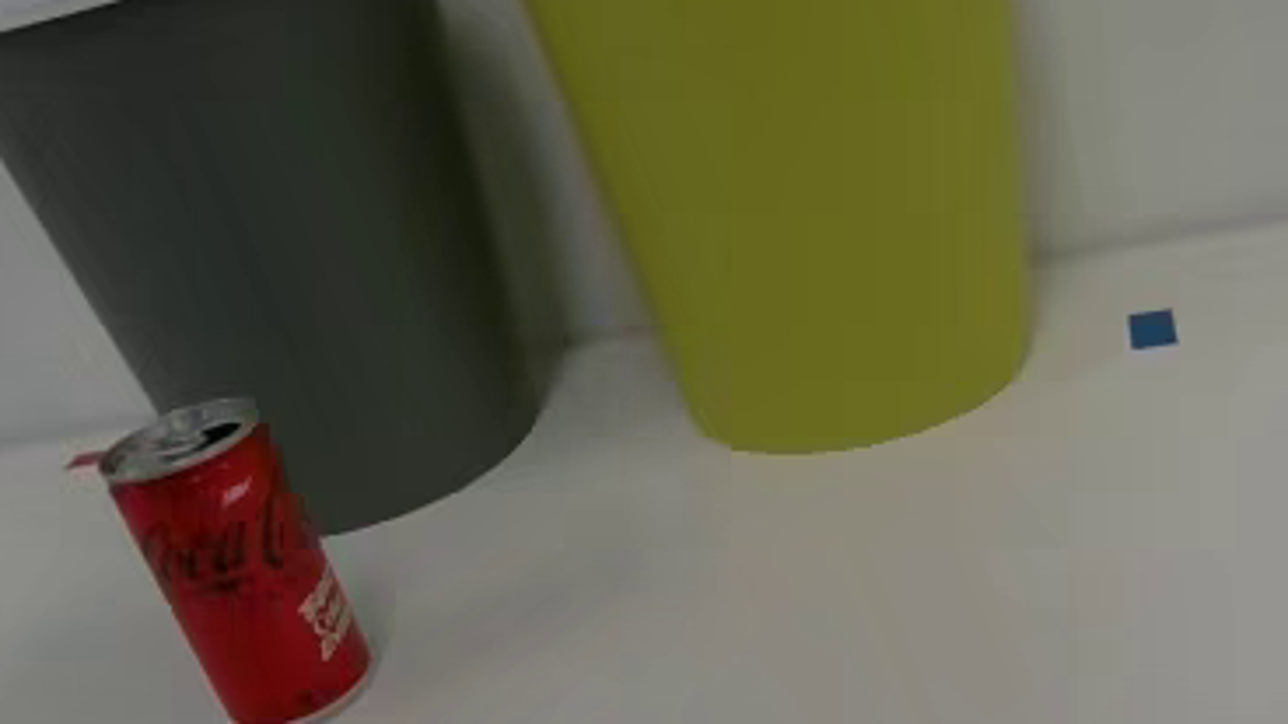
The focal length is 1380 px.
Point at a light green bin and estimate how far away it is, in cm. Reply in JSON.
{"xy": [792, 110], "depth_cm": 47.9}
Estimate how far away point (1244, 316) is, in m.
0.582
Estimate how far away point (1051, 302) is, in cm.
64.1
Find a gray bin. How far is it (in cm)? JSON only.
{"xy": [264, 222], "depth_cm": 52.6}
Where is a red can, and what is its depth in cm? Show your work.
Location: (239, 564)
Edge pixels: (156, 423), (331, 709)
Apparent size = √((331 - 156)² + (709 - 423)²) = 335 px
Actual size ≈ 11.1 cm
Distance = focal length × actual size / apparent size = 1380 × 11.1 / 335 = 45.7 cm
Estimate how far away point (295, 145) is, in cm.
51.6
